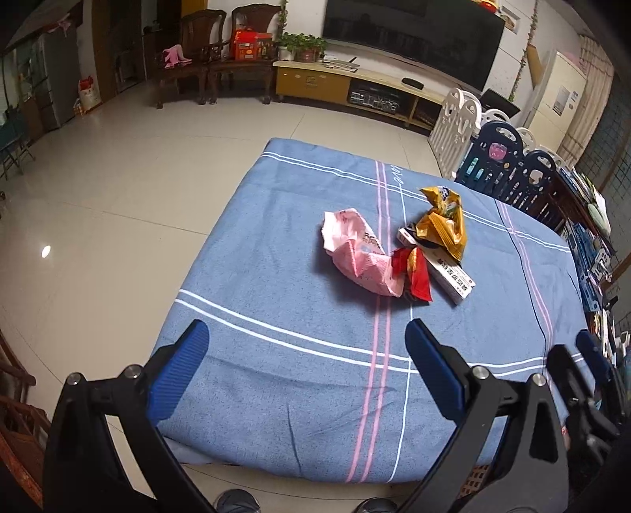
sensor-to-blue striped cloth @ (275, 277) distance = 28.2 cm
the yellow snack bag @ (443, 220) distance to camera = 27.5 cm
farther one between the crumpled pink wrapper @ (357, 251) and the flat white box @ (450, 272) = the flat white box
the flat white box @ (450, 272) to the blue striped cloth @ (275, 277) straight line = 23.3 cm
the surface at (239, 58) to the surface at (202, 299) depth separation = 125.9 cm
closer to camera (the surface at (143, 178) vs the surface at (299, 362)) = the surface at (299, 362)
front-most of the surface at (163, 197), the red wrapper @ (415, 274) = the red wrapper @ (415, 274)
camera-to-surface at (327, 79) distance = 161.7 cm
